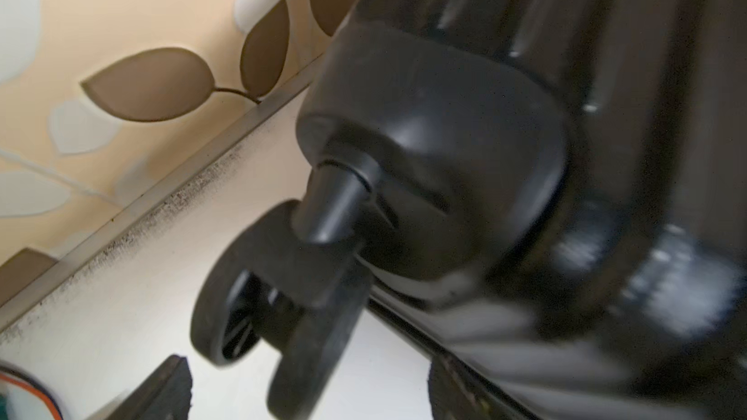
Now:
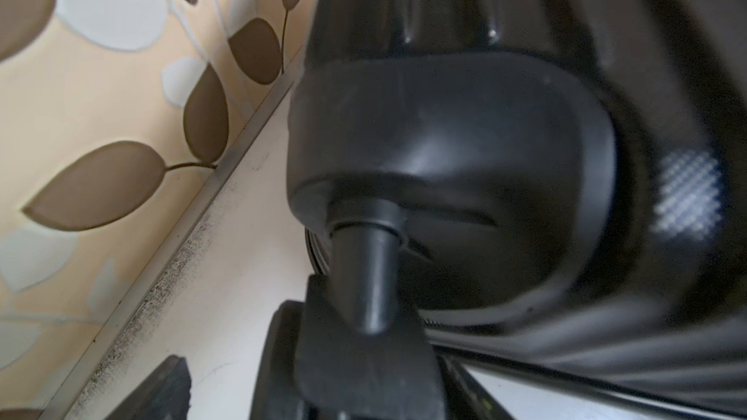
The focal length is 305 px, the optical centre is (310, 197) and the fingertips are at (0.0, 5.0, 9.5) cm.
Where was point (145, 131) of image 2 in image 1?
[205, 46]
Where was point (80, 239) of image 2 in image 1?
[122, 127]
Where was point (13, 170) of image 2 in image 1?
[82, 43]
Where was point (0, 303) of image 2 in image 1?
[45, 160]
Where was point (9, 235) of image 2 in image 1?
[65, 102]
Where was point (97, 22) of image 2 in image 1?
out of view
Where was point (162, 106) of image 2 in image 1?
[228, 26]
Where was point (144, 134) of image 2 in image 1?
[204, 48]
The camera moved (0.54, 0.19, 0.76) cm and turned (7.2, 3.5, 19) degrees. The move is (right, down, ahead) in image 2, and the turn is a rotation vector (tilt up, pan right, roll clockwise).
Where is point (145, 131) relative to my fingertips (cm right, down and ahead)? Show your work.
In image 1: (205, 46)
Lens distortion: small
With the camera's turn undone = (205, 46) rotated by (-7.2, -3.5, -19) degrees = (152, 131)
Disparity in x = 152 − 145 = 7 px, too small to triangulate
Depth by eye ≈ 27.7 cm
Right of the camera ≈ -15.0 cm
Down from the camera ≈ -5.6 cm
From the fingertips = (right, down, depth) − fingertips = (-15.0, -5.6, 27.7) − (0.0, 5.0, 9.5) = (-15.0, -10.6, 18.2) cm
Between the fingers? no
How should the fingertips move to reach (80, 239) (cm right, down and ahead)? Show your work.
In image 1: (122, 127)
Lens distortion: small, but non-square pixels can throw off triangulation
Depth by eye ≈ 26.1 cm
Right of the camera ≈ -19.7 cm
Down from the camera ≈ 3.4 cm
From the fingertips = (right, down, depth) − fingertips = (-19.7, 3.4, 26.1) − (0.0, 5.0, 9.5) = (-19.7, -1.6, 16.6) cm
Between the fingers? no
